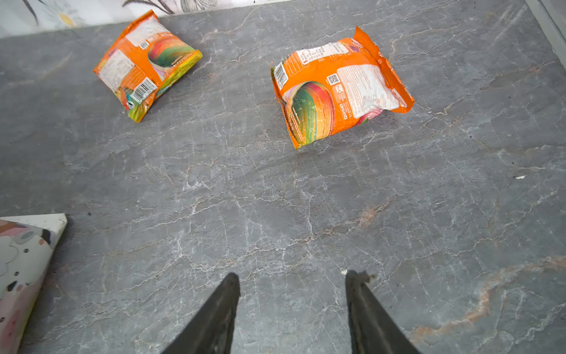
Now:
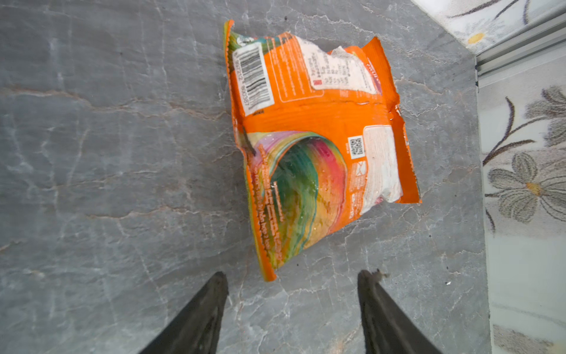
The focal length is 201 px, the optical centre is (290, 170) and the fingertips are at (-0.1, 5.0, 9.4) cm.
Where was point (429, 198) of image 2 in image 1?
[462, 107]
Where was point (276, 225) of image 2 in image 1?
[297, 126]
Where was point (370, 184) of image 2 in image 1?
[350, 95]
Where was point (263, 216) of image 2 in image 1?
[291, 123]
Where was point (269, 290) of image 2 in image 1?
[311, 174]
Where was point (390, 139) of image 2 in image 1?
[368, 70]
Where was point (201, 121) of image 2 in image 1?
[268, 106]
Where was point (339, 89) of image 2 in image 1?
[317, 59]
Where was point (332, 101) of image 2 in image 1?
[314, 65]
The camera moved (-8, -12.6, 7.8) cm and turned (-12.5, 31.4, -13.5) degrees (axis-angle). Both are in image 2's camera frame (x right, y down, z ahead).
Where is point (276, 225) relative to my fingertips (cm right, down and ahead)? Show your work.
Same point in image 1: (297, 126)
Lens distortion: small
Corrected for the turn = (297, 126) rotated by (12.5, -31.4, 13.5) degrees = (193, 55)
Shift in y = 55 - 225 = -170 px
Pixels from centre = 55 - 170 = -115 px
Depth = (focal length × move down - pixels from centre × move ahead) / shift = (201 × (-12.6) - (-115) × 7.8) / (-170) = (-2532.6 - (-897)) / (-170) = -1635.6 / (-170) = 9.6 cm
Right of the camera = (x - centre x) × depth / focal length = (276 - 290) × 9.6 / 201 = -0.7 cm
Down from the camera = (y - centre y) × depth / focal length = (225 - 170) × 9.6 / 201 = 2.6 cm
Offset = (right, down, depth) - fingertips = (-0.7, 2.6, 9.6) - (-0.1, 5.0, 9.4) = (-0.6, -2.4, 0.2) cm
Between the fingers? no
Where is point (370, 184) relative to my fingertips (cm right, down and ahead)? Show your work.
Same point in image 1: (350, 95)
Lens distortion: small
Corrected for the turn = (350, 95) rotated by (12.5, -31.4, 13.5) degrees = (261, 48)
Shift in y = 48 - 184 = -136 px
Pixels from centre = 48 - 170 = -122 px
Depth = (focal length × move down - pixels from centre × move ahead) / shift = (201 × (-12.6) - (-122) × 7.8) / (-136) = (-2532.6 - (-951.6)) / (-136) = -1581 / (-136) = 11.6 cm
Right of the camera = (x - centre x) × depth / focal length = (370 - 290) × 11.6 / 201 = 4.6 cm
Down from the camera = (y - centre y) × depth / focal length = (184 - 170) × 11.6 / 201 = 0.8 cm
Offset = (right, down, depth) - fingertips = (4.6, 0.8, 11.6) - (-0.1, 5.0, 9.4) = (4.7, -4.2, 2.2) cm
Between the fingers? no
